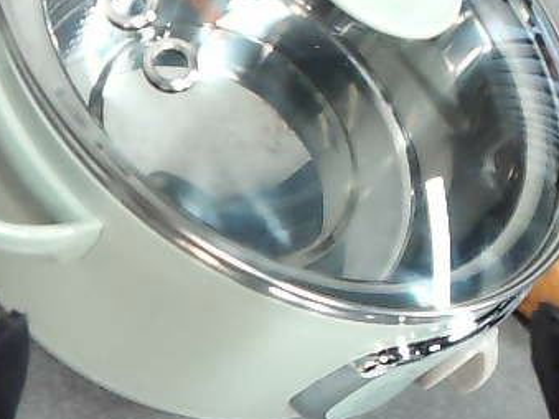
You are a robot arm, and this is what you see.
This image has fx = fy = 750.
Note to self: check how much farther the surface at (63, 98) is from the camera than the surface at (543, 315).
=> 7.7cm.
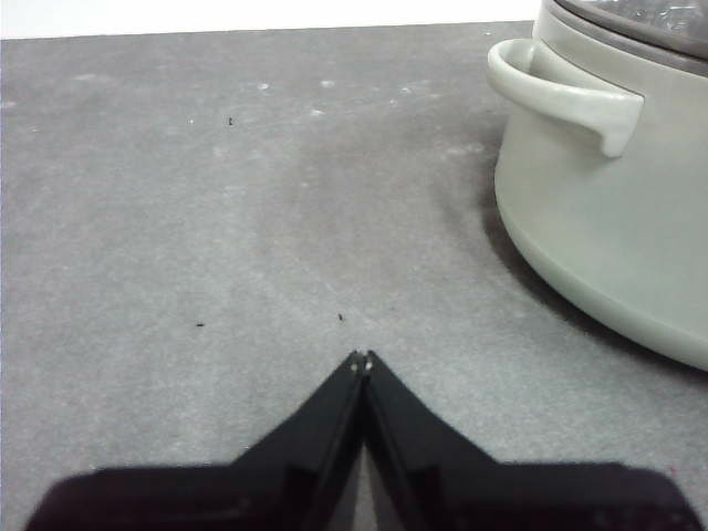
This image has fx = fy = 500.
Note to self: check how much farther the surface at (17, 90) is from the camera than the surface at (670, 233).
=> 31.4cm.
